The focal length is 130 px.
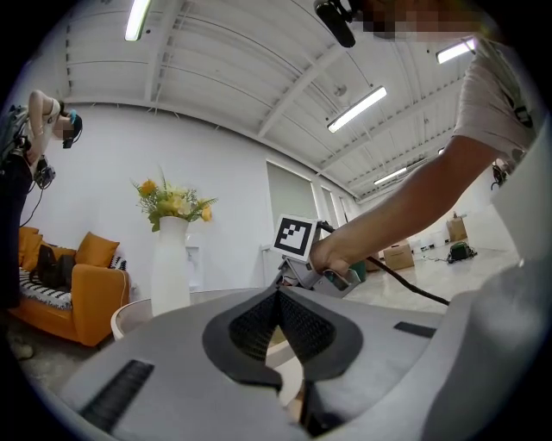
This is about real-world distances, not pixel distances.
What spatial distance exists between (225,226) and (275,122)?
2054 mm

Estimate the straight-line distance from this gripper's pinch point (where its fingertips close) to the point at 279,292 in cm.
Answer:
1.3

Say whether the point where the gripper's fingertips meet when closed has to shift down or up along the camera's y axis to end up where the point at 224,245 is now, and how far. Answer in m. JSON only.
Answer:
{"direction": "down", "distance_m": 0.223}

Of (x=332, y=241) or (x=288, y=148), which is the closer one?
(x=332, y=241)

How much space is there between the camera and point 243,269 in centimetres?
140.4

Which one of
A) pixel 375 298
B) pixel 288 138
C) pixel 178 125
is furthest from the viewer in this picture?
pixel 288 138

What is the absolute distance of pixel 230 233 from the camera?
1.457 metres

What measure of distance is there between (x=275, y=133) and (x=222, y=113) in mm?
1066

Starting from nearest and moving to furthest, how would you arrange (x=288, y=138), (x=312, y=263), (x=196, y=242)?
(x=312, y=263) → (x=196, y=242) → (x=288, y=138)

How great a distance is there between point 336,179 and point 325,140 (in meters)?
1.561

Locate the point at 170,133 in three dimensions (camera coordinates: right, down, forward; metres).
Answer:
(-1.473, -1.200, 1.301)

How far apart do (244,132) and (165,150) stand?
4.257 ft

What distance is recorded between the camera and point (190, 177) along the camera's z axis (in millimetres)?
1347

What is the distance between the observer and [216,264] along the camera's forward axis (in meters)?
1.232

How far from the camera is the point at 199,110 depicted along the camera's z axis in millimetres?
1479

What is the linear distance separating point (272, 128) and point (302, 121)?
1.934 ft

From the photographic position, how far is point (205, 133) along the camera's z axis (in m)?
1.674

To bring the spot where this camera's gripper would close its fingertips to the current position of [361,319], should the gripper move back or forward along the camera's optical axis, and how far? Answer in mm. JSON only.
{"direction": "back", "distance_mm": 65}

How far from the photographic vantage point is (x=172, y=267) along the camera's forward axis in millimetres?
240

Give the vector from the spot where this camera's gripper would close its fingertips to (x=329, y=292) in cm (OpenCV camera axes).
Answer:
(7.3, 5.9, 6.8)

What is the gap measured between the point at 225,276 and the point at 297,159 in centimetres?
265.2

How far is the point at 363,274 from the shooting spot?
1911 mm

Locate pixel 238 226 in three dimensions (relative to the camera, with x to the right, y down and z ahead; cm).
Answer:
(-46.6, 7.3, 155.1)

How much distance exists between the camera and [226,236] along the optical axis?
1413mm

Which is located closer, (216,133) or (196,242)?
(196,242)

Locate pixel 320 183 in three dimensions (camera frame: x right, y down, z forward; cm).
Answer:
(126.6, -105.2, 357.7)

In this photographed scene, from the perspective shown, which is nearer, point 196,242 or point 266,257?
point 196,242
